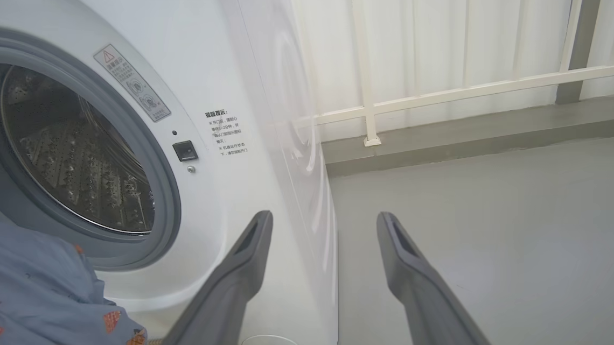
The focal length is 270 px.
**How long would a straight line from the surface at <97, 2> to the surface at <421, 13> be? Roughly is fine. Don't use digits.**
thirty-nine inches

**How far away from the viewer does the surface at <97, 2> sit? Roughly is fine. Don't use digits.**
eight inches

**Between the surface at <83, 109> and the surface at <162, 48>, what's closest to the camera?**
the surface at <162, 48>

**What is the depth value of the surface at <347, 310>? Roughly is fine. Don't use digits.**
twenty-two inches

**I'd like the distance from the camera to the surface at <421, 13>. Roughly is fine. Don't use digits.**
thirty-six inches

